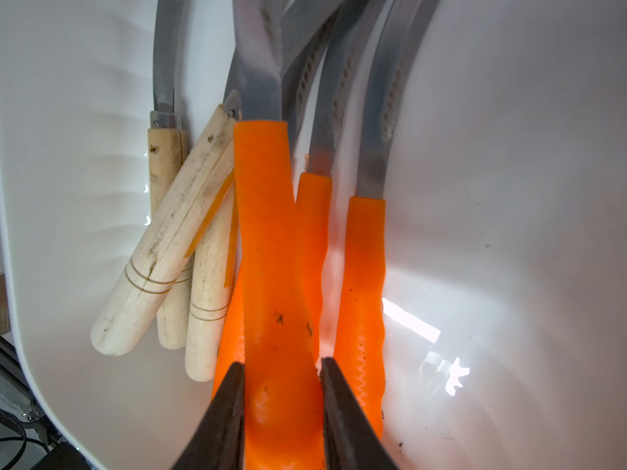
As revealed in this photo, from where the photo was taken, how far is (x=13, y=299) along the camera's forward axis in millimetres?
124

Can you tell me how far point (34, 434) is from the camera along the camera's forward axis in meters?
0.290

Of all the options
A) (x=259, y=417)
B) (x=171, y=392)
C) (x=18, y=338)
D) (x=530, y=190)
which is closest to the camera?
(x=259, y=417)

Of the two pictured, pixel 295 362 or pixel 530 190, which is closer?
pixel 295 362

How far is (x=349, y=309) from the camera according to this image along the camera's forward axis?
133 millimetres

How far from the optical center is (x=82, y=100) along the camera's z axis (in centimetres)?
11.9

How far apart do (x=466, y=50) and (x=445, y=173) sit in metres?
0.043

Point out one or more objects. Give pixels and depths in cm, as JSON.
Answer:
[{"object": "orange-handled sickle", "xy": [268, 252], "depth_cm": 8.1}]

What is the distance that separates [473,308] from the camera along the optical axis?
0.128m

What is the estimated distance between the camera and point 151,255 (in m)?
0.115

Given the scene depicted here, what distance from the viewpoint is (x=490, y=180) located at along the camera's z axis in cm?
11.5

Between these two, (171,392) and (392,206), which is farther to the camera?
(171,392)

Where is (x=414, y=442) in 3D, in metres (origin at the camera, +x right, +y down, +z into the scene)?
(0.054, 0.106, 0.155)

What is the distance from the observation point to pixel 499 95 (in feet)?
0.352

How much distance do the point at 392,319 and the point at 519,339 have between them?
1.98 inches

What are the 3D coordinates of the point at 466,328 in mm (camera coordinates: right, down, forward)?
(70, 40, 131)

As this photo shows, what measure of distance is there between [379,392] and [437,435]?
0.042 m

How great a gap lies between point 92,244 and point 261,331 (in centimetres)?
14.0
